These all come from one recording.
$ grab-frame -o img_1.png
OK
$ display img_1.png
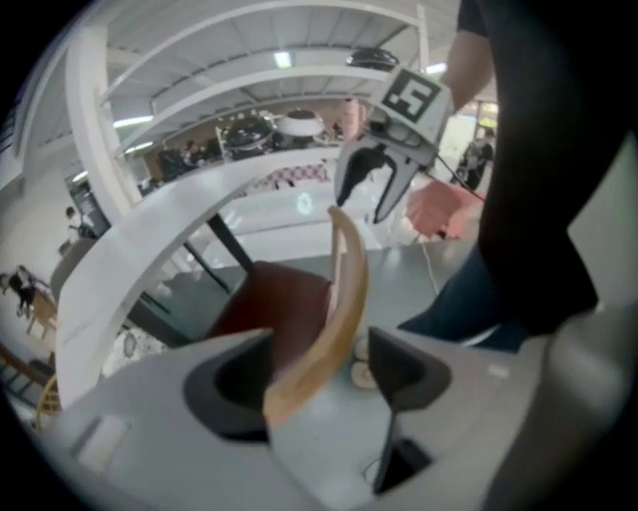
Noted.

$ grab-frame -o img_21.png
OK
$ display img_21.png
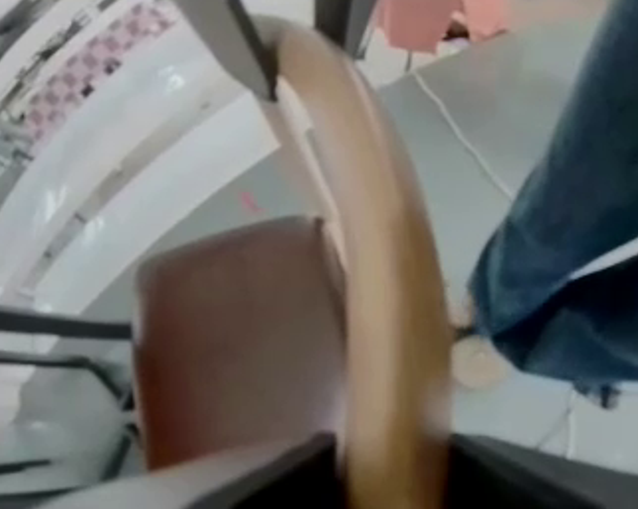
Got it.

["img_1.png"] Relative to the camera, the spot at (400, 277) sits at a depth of 1.029 metres.
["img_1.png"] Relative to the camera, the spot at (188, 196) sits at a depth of 0.293 metres.
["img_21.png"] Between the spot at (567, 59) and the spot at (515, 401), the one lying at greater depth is the spot at (567, 59).
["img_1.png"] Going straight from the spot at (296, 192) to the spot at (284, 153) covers 0.616 metres.
